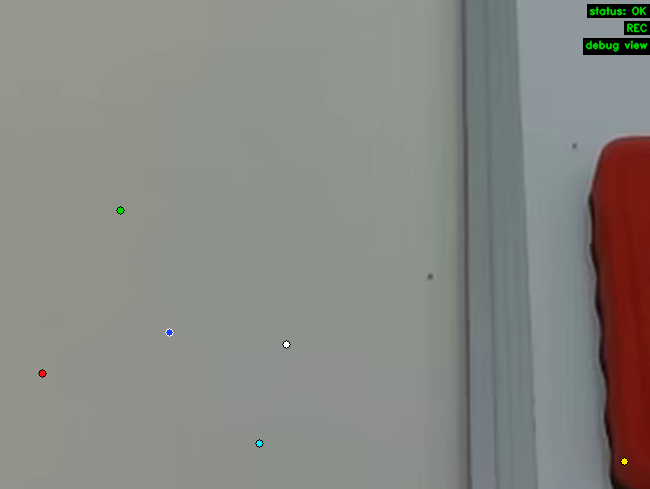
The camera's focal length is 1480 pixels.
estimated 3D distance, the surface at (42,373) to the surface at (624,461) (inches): 6.1
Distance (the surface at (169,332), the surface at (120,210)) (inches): 1.8
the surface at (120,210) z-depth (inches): 17.1
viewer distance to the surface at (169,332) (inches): 16.1
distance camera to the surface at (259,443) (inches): 15.2
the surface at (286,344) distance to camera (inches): 16.0
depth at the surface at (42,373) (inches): 15.8
